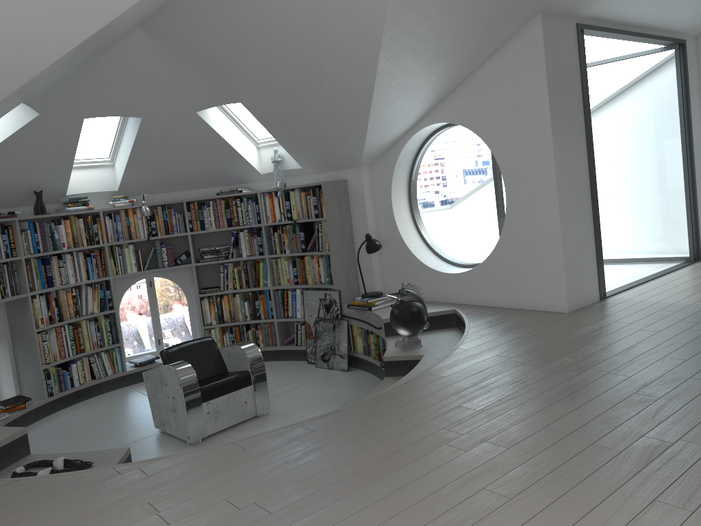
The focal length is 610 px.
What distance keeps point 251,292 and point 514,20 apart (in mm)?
4235

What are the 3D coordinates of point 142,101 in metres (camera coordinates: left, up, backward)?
(2.07, 1.43, -6.06)

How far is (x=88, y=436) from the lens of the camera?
549cm

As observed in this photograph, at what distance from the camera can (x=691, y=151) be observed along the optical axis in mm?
6610

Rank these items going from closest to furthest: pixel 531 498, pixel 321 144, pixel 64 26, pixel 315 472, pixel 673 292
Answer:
pixel 531 498 → pixel 315 472 → pixel 64 26 → pixel 673 292 → pixel 321 144

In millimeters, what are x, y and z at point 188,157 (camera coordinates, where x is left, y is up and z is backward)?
(1861, 999, -6976)

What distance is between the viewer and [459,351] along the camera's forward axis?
432 cm

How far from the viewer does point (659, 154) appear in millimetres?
26073

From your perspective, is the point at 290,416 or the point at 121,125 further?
the point at 121,125

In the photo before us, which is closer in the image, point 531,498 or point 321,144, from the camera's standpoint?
point 531,498

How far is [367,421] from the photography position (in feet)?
10.5

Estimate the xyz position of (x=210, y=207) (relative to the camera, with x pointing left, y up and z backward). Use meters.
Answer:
(1.68, 0.45, -7.28)

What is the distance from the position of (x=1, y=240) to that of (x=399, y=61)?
13.9 feet

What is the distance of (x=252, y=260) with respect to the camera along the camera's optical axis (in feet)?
24.3

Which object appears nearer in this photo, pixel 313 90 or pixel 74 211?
pixel 313 90

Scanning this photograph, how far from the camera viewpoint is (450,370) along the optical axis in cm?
390

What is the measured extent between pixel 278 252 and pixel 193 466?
4373 mm

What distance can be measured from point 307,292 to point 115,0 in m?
4.33

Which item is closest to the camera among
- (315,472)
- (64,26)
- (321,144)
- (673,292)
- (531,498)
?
(531,498)

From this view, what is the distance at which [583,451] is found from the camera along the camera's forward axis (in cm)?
258

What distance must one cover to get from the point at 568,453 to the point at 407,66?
3.29 m

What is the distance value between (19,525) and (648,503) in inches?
97.3

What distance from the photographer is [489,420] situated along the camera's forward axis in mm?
3030
